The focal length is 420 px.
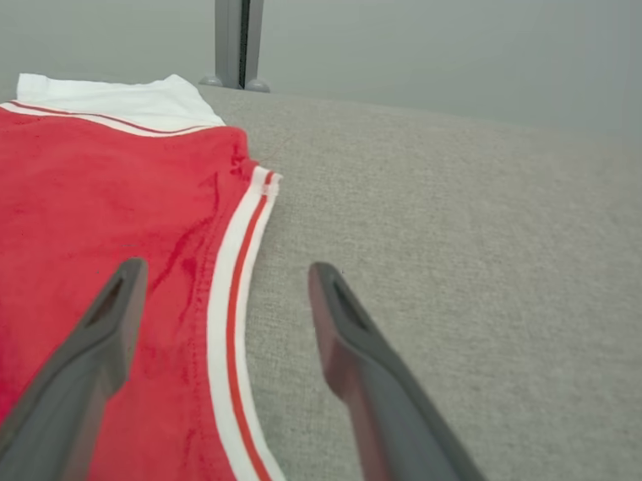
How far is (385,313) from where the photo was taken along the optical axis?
18.3 centimetres

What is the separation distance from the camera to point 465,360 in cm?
17.5

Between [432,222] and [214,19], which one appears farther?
[214,19]

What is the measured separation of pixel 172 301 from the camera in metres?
0.162

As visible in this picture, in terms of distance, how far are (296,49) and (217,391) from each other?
1.788 ft

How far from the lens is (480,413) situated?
0.160 m

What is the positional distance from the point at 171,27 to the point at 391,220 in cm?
50.0

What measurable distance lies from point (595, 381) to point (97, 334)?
0.617 feet

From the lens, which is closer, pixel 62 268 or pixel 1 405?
pixel 1 405

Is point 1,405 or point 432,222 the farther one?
point 432,222

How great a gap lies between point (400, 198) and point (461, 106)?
1.465 feet

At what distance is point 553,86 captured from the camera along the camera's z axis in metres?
0.610

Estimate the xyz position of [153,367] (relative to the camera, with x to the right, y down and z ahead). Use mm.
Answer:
(-60, 46, 140)

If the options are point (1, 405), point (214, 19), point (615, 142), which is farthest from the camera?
point (214, 19)

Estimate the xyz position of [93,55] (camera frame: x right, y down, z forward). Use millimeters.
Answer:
(-341, -284, 574)

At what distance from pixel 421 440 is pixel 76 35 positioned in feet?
2.299

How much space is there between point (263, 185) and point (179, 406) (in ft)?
0.368

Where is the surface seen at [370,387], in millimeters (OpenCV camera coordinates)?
(9, 27, 78)

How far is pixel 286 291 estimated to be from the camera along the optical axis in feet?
0.590

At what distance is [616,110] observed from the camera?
0.630 meters

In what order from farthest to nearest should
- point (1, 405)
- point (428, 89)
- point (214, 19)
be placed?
point (428, 89) → point (214, 19) → point (1, 405)

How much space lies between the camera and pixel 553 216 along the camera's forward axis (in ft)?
0.854

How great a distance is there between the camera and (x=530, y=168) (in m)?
0.300
